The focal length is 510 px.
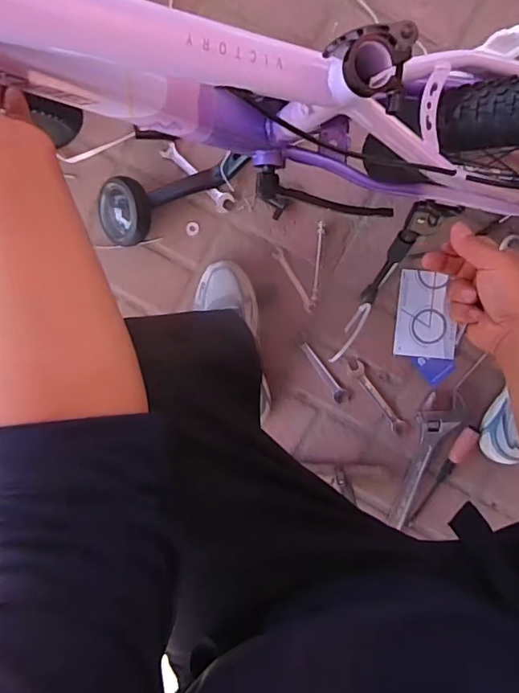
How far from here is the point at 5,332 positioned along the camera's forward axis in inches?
12.16

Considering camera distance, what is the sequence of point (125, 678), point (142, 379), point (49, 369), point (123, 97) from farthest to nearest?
point (123, 97) > point (142, 379) > point (49, 369) > point (125, 678)

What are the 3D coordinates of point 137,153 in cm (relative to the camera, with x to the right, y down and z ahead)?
(-20.2, -31.9, 83.8)

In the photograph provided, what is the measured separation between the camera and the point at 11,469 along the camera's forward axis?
0.285 metres

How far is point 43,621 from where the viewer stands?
0.252 meters

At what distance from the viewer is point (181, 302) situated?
2.869 feet

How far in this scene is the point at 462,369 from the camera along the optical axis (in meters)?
0.838

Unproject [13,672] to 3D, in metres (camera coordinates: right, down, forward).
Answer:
(-0.116, 0.154, 0.238)

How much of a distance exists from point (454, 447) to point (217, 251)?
521 mm

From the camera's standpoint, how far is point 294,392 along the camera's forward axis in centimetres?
87.8

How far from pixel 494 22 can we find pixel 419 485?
2.481 feet

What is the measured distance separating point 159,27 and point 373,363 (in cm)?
63.3

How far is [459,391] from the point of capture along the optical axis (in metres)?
0.844

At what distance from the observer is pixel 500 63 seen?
43.5 centimetres

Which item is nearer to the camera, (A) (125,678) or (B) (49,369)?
(A) (125,678)

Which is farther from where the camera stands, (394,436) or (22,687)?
(394,436)

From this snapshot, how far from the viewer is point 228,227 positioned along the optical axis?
33.76 inches

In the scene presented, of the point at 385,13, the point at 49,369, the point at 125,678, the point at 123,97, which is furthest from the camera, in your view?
the point at 385,13

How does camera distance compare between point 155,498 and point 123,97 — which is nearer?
point 155,498

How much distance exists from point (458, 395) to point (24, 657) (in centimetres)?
75.1

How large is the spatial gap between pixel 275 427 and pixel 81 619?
618 millimetres

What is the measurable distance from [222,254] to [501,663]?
676mm

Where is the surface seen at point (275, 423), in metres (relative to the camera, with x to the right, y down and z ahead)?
(0.027, 0.132, 0.867)
